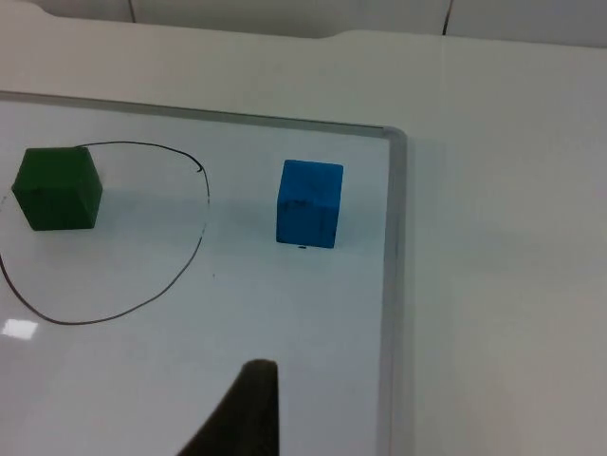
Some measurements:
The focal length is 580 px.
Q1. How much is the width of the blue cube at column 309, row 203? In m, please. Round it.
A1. 0.05 m

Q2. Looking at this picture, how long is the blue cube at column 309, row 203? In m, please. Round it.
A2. 0.07 m

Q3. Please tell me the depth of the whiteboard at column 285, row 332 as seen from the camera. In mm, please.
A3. 427 mm

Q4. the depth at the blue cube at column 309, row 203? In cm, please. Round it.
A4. 44 cm

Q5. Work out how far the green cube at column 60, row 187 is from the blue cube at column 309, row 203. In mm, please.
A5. 193 mm

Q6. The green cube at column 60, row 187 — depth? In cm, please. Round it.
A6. 45 cm

